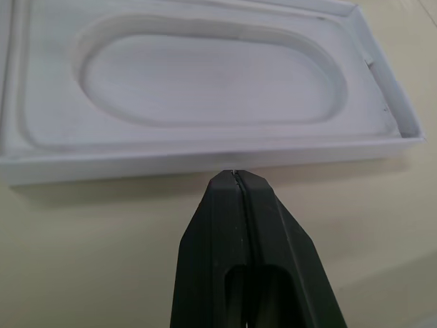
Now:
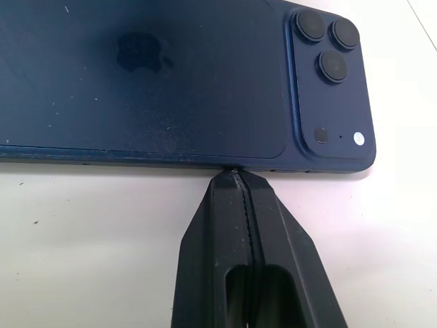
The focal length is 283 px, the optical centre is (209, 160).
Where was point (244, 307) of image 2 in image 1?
on the gripper
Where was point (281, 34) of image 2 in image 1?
out of view
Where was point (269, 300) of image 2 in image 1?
on the gripper
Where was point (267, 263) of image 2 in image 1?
on the gripper
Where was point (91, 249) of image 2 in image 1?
out of view
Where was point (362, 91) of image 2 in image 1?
out of view
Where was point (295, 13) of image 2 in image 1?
out of view
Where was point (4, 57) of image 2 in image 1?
out of view
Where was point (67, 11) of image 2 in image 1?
out of view
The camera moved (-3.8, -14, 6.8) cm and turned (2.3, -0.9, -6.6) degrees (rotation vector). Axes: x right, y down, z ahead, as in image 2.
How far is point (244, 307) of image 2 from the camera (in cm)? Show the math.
Match in image 1: it moves with the camera, so can't triangulate
Depth ≈ 6.0 cm
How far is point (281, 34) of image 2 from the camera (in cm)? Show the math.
Match in image 1: out of view, so can't triangulate
Depth ≈ 11.4 cm
